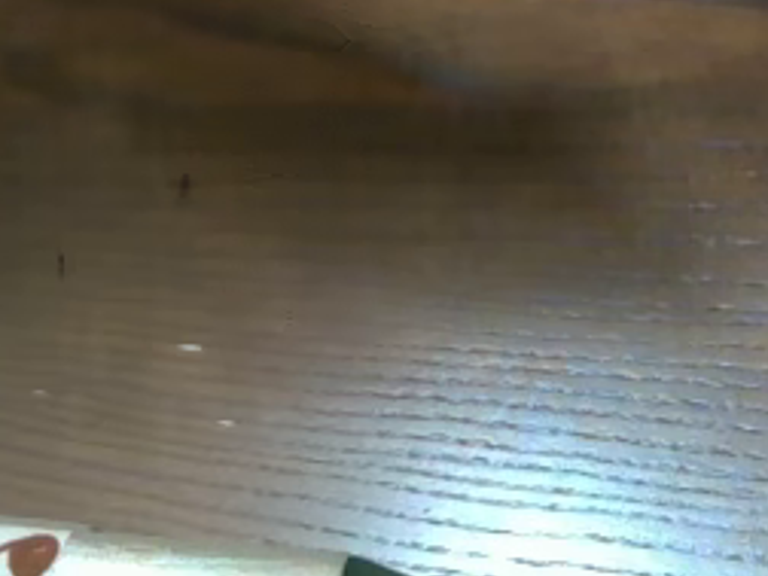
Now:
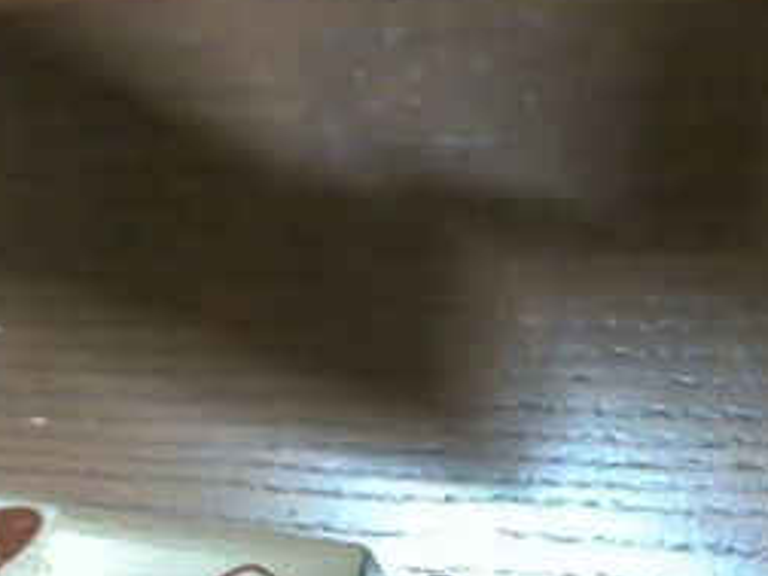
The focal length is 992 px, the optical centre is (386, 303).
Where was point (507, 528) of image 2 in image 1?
[596, 534]
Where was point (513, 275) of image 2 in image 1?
[615, 338]
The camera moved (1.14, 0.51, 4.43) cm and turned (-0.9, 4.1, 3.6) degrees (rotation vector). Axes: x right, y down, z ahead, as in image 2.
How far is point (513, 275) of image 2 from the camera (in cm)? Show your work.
Match in image 1: (615, 338)
Lens distortion: small
Corrected for the turn = (615, 338) rotated by (0.9, -4.1, -3.6) degrees = (543, 310)
Shift in y = 310 − 275 = 35 px
Pixels from centre = 310 − 303 = 7 px
Depth = (focal length × move down − pixels from centre × move ahead) ÷ shift = (992 × 0.51 − 7 × 4.43) ÷ 35 = (505.92 − 31.01) ÷ 35 = 474.91 ÷ 35 = 13.6 cm
